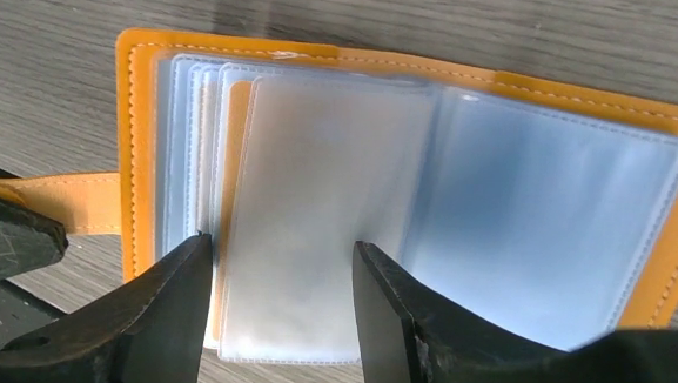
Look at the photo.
(1) Would you say the tan-orange bifold card holder at (140,134) lies more than 20 centimeters from where the camera is? (yes/no)
Solution: no
(2) Which one is less deep in the scene, the point at (668,138) or the point at (115,166)? Reply in plain English.
Solution: Between the point at (668,138) and the point at (115,166), the lens is nearest to the point at (668,138).
(3) I'm checking: the point at (274,75) further than 5 centimeters from the camera? (yes/no)
Solution: yes
